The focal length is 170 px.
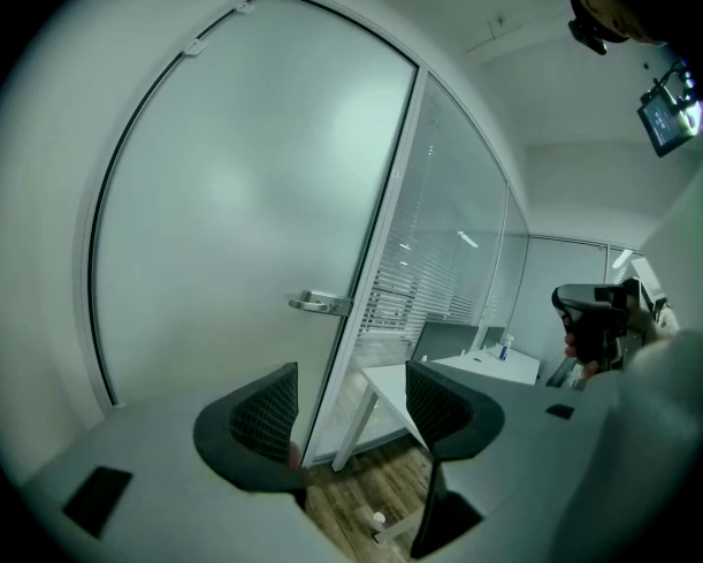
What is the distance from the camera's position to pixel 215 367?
0.45 m

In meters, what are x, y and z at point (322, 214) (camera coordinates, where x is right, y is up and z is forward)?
(-0.091, 0.210, 0.522)

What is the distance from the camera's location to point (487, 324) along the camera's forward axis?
1.28m

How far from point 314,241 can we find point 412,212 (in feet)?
1.42

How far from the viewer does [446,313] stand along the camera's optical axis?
931 millimetres

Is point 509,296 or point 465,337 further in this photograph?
point 509,296

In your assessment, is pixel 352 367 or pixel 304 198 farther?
pixel 352 367

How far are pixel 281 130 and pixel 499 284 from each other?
184.9 cm

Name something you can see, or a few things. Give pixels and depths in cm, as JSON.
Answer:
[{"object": "handle", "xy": [319, 305], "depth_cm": 55.9}, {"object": "door", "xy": [238, 206], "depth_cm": 40.6}]

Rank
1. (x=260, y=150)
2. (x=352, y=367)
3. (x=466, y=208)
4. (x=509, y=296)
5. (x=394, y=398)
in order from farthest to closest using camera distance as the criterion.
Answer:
(x=509, y=296) > (x=466, y=208) > (x=352, y=367) > (x=394, y=398) > (x=260, y=150)

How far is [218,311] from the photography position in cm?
43.3

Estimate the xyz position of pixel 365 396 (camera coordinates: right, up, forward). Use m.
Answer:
(0.058, -0.494, 0.666)

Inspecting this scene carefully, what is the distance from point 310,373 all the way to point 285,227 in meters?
0.53

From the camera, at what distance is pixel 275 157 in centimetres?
41.7

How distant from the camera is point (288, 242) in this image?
0.49 m

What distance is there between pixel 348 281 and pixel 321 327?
189mm

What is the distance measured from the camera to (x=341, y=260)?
22.95 inches

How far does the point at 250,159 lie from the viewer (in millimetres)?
387
